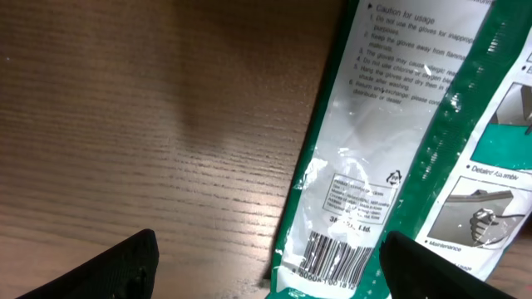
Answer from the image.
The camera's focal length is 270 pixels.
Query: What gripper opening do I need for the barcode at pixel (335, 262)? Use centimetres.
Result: 3.4
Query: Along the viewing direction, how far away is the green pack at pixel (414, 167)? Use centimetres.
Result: 13.2
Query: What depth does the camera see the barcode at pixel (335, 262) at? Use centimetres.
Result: 15.2
